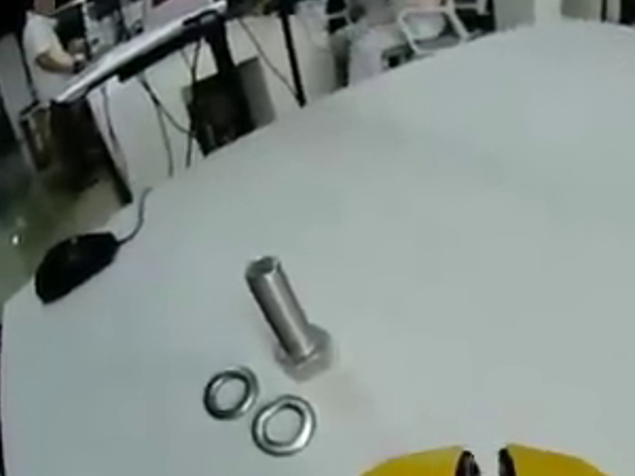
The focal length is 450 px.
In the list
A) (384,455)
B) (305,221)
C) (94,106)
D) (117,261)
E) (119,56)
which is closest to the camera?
(384,455)

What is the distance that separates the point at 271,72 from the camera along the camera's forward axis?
210.5cm

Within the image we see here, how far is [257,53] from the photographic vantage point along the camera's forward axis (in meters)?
2.035

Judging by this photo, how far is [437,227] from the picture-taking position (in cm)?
31.1

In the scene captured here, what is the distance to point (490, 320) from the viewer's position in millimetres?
228

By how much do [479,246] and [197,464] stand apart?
0.720 feet

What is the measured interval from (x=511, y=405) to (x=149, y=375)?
0.228m

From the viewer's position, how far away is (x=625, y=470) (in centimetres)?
13.5

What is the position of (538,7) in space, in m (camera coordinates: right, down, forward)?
(1.504, -1.757, 2.721)

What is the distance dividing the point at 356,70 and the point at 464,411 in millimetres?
1979

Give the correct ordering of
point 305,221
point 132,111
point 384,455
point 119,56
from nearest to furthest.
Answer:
1. point 384,455
2. point 305,221
3. point 119,56
4. point 132,111

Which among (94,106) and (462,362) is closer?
(462,362)

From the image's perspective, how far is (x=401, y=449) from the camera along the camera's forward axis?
0.611ft

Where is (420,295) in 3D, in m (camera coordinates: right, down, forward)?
(0.061, 0.034, 0.261)

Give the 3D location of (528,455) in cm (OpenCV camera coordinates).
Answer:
(4.6, 5.2, 8.7)

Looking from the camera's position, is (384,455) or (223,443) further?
(223,443)

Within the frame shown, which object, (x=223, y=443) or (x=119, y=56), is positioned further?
(x=119, y=56)

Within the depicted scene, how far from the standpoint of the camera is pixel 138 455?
0.230 metres

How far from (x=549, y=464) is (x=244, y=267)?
286mm

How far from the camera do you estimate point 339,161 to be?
0.444 meters

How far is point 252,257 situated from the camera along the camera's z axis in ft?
1.155

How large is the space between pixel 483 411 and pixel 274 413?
108 mm

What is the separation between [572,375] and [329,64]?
2171mm
